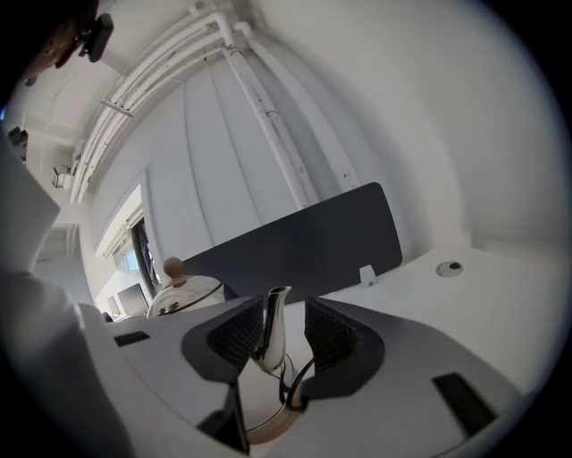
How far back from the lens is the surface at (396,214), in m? 0.550m
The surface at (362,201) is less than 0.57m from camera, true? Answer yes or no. yes
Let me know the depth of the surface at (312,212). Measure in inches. 12.3in
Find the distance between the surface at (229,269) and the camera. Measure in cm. 36.7cm
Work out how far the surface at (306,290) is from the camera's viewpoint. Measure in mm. 333mm
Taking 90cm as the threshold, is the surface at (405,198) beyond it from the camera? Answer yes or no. no
